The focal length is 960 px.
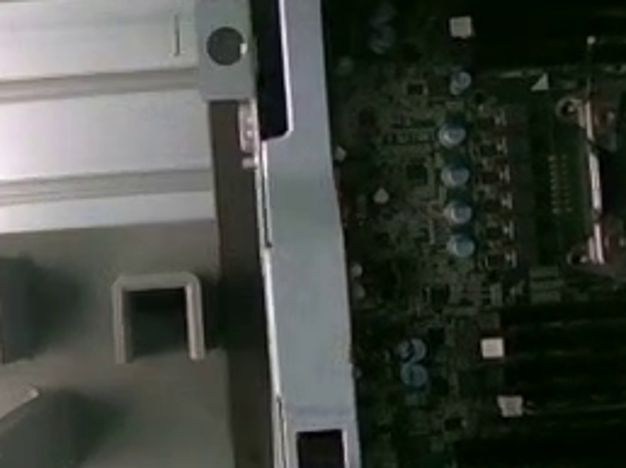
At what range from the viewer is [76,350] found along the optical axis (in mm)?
360

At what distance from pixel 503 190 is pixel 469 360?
6.4cm

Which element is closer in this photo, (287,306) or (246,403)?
(287,306)

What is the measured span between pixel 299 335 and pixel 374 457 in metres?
0.16

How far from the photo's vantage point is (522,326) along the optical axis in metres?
0.36

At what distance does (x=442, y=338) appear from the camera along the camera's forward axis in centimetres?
35.6

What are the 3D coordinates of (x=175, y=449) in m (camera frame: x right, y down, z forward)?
(-0.052, 0.081, 0.361)

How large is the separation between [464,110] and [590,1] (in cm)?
6.4

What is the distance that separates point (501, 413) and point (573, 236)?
72 mm

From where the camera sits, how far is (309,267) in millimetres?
203

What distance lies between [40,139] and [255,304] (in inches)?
4.18

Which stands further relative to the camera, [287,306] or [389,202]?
[389,202]

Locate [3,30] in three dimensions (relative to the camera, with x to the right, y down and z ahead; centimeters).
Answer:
(-12.1, -7.9, 36.8)

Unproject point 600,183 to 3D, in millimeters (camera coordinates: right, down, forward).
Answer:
(106, -19, 359)

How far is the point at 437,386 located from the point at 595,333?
0.202ft

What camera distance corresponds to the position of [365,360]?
35.2cm

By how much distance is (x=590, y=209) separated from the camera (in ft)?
1.18

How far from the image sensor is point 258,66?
220 millimetres

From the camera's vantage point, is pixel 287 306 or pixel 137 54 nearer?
pixel 287 306

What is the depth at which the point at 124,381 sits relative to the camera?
1.183 ft

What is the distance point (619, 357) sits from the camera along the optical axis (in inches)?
14.10
